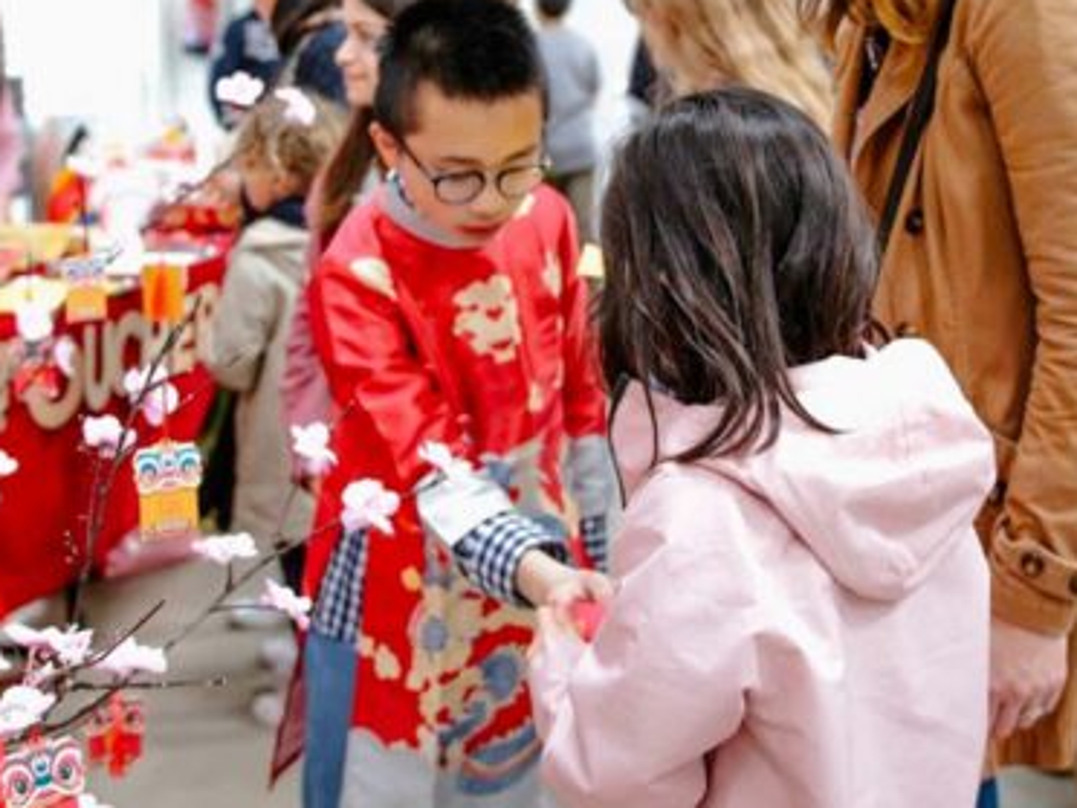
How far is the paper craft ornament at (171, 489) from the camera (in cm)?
138.7
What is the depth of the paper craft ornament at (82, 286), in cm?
231.1
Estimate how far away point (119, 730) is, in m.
1.404
